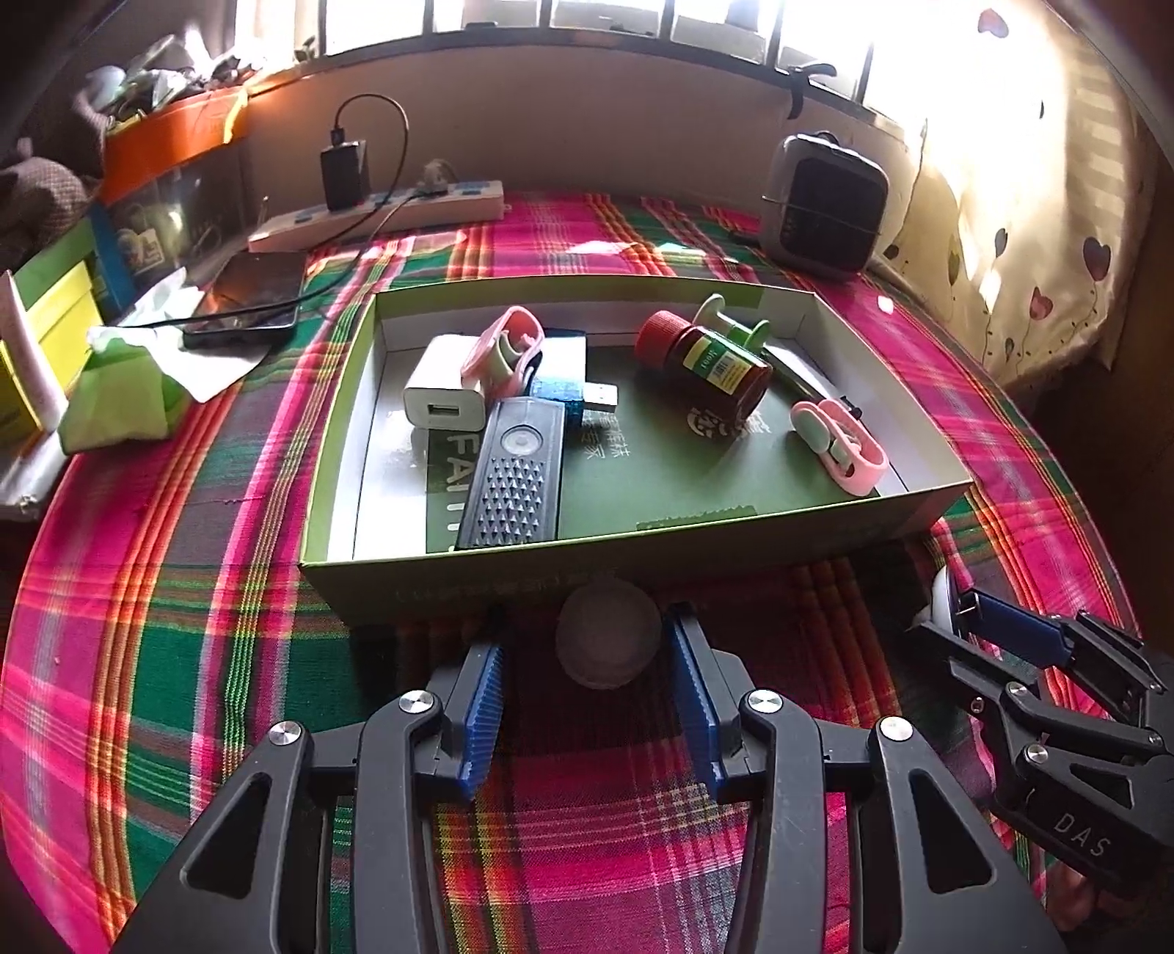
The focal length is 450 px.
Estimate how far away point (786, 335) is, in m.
0.245
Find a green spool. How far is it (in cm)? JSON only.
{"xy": [734, 327], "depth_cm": 19.7}
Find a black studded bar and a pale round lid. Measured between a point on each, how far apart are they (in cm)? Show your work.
Black studded bar: pixel (514, 485), depth ≈ 12.8 cm
Pale round lid: pixel (607, 643), depth ≈ 11.0 cm
Gap across the image ≈ 4.8 cm
Depth gap = 12.8 - 11.0 = 1.8 cm
Total distance = √(gap across the image² + depth gap²) = √(4.8² + 1.8²) = 5.1 cm
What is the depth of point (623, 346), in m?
0.219
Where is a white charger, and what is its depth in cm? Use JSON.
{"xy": [445, 393], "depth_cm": 15.8}
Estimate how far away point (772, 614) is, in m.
0.137
